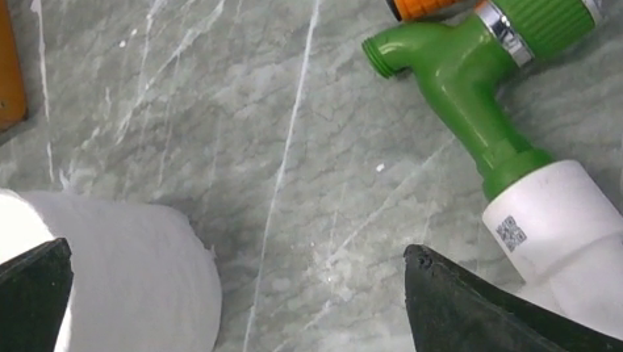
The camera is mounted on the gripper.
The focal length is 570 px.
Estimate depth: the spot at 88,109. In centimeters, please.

About 34.4 centimeters.

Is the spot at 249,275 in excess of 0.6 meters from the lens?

no

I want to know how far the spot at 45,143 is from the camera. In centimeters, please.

Maybe 35.7 centimeters.

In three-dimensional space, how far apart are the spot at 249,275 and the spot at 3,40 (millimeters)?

Best guess: 245 millimeters.

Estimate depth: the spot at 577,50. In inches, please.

Depth: 9.4 inches.

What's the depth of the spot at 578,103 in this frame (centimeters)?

Roughly 23.6 centimeters from the viewpoint.

